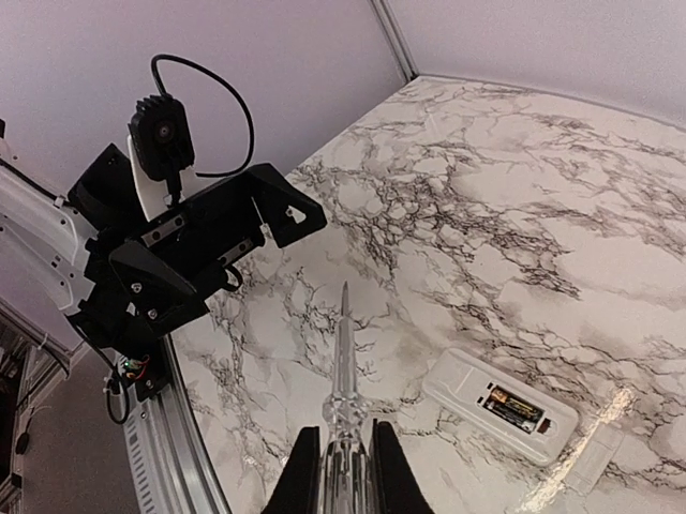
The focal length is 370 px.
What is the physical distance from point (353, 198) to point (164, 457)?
44.0cm

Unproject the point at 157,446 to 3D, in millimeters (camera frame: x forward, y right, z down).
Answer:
(390, -226, 244)

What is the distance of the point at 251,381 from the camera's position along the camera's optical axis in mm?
400

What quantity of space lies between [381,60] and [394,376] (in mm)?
715

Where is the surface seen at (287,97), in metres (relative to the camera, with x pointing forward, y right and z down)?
(0.698, -0.095, -0.316)

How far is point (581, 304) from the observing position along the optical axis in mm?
281

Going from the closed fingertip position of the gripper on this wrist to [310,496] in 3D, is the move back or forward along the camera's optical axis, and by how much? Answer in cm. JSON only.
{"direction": "back", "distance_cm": 3.1}

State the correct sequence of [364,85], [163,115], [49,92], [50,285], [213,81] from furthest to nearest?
1. [364,85]
2. [213,81]
3. [49,92]
4. [50,285]
5. [163,115]

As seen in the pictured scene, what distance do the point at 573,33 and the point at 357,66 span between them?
468 mm

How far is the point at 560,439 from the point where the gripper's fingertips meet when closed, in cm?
21.2

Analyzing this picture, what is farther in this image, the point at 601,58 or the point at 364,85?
the point at 364,85

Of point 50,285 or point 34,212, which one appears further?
point 50,285

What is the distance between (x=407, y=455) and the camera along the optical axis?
273 millimetres

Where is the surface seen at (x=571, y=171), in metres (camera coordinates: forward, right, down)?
(0.380, 0.290, -0.101)

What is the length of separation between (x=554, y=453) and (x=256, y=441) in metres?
0.279

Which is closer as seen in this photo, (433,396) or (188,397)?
(433,396)

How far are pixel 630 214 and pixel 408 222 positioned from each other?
10.56 inches

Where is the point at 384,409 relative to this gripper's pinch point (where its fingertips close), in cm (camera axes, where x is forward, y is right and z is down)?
(21.6, 4.2, 8.8)

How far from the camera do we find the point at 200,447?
365mm

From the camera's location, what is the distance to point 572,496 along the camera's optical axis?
0.188 m

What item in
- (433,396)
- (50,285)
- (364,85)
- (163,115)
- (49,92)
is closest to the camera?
(163,115)

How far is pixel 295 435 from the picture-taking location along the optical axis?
0.330 meters

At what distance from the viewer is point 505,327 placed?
0.307 meters

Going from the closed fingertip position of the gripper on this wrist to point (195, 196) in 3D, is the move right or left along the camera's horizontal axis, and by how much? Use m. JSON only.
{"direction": "left", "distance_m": 0.101}

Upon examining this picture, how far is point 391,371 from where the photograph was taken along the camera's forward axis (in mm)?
333

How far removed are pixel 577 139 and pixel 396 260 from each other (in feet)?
0.994

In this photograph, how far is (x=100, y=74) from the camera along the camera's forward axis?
494 millimetres
